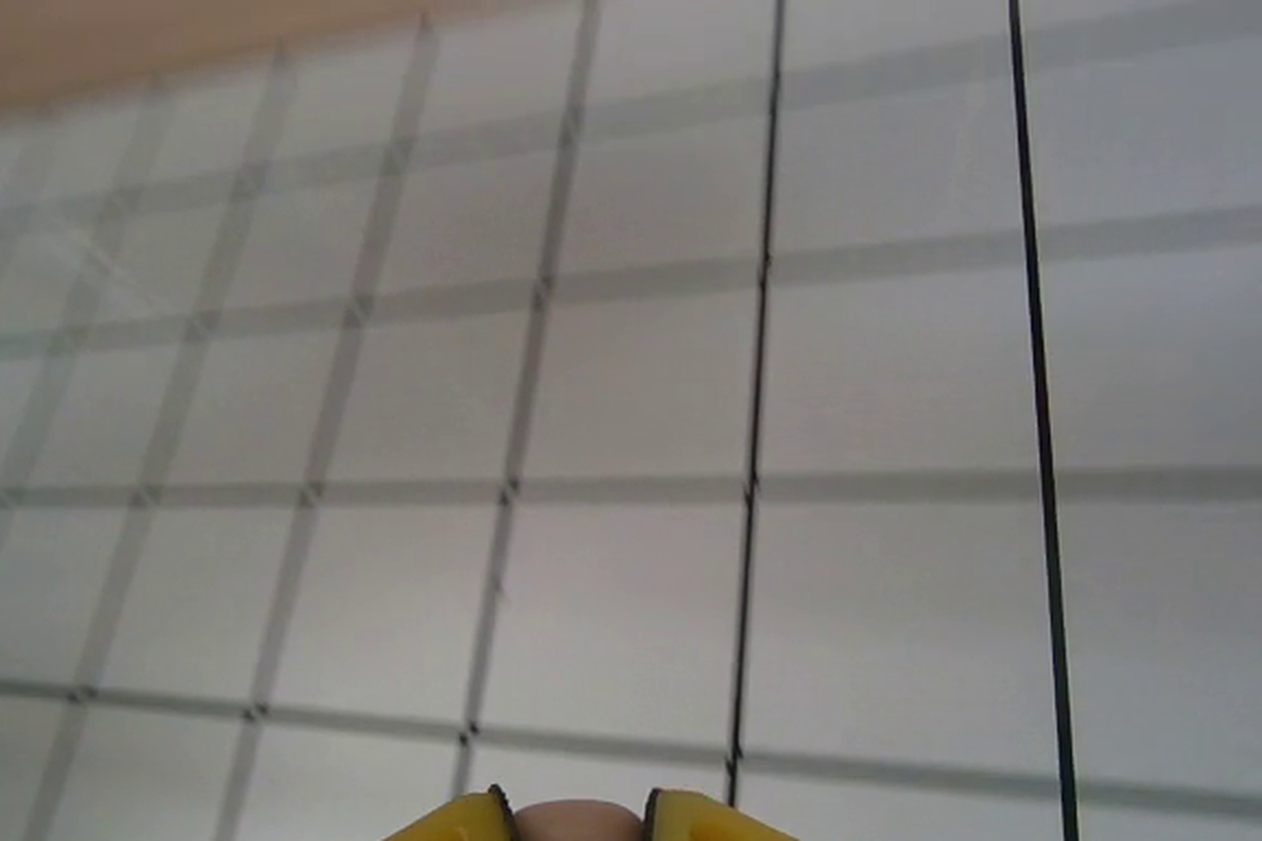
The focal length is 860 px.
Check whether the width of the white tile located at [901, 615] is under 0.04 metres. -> No
